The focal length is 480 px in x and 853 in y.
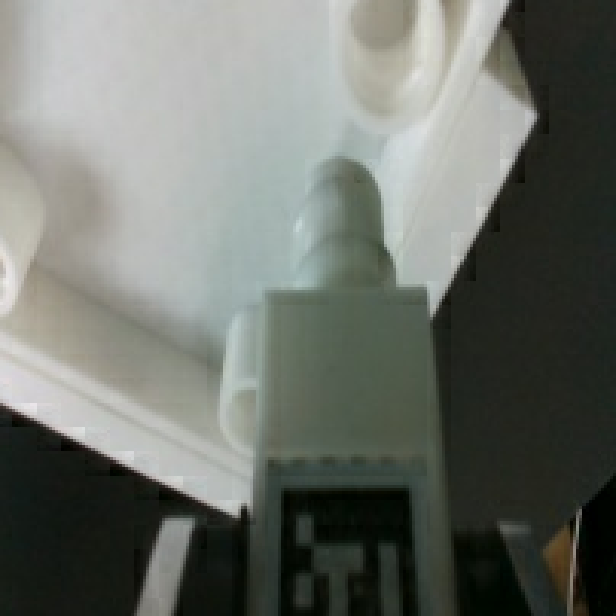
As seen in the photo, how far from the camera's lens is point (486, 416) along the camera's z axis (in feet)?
0.82

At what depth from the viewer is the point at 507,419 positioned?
9.78 inches

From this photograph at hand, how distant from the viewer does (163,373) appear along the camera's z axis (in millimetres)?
226

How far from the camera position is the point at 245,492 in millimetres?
236

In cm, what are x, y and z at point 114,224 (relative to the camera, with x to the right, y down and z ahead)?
(-8.3, -2.0, 20.6)

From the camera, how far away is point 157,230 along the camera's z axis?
8.15 inches

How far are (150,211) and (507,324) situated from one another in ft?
0.53

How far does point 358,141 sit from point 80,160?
111 millimetres

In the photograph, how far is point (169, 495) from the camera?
290mm

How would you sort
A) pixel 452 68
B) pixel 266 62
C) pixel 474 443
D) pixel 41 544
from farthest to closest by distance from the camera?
pixel 41 544, pixel 474 443, pixel 266 62, pixel 452 68

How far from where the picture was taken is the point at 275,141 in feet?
0.61

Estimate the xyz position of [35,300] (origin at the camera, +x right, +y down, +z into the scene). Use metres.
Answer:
(-0.119, -0.002, 0.212)

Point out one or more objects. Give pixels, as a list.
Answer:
- held leg (343,391)

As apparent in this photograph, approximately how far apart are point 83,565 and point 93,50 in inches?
9.03

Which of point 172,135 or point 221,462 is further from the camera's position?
point 221,462

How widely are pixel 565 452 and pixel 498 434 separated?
1.47 inches

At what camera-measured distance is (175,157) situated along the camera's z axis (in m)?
0.19

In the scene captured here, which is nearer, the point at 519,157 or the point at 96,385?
the point at 519,157
